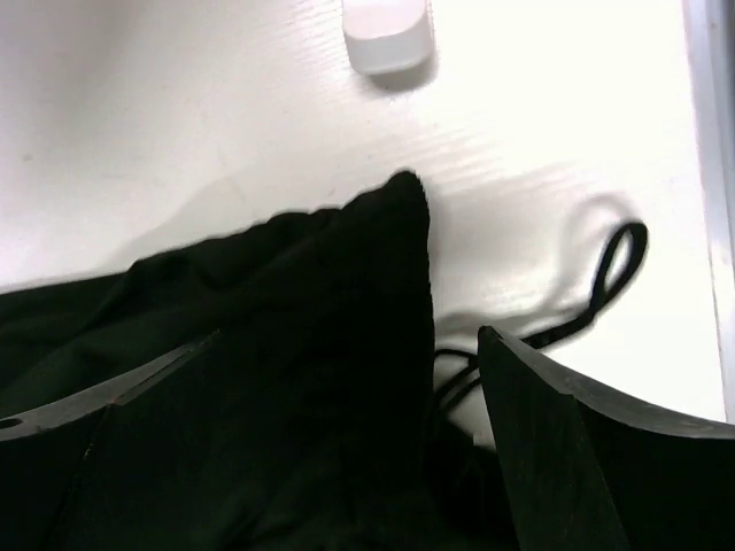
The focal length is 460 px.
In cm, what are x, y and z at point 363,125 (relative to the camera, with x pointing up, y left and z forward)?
(6.2, 0.3, 18.2)

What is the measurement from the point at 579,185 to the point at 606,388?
0.107 m

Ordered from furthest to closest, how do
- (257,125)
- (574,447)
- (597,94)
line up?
(257,125) > (597,94) > (574,447)

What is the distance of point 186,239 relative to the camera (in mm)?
215

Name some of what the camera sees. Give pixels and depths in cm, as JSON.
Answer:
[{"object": "black drawstring", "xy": [609, 269], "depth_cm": 18.2}]

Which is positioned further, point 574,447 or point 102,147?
point 102,147

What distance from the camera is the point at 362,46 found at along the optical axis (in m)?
0.150

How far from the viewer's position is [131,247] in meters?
0.223

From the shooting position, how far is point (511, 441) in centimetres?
11.6

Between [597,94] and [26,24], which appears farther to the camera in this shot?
[26,24]

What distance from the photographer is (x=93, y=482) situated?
76mm

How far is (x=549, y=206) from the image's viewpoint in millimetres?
180

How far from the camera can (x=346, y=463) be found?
0.644 ft

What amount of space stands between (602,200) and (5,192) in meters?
0.278

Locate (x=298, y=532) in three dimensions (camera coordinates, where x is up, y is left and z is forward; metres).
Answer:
(-0.113, 0.032, 0.202)

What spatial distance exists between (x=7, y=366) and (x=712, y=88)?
331 millimetres

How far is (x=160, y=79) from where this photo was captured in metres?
0.191

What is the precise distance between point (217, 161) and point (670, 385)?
8.72 inches
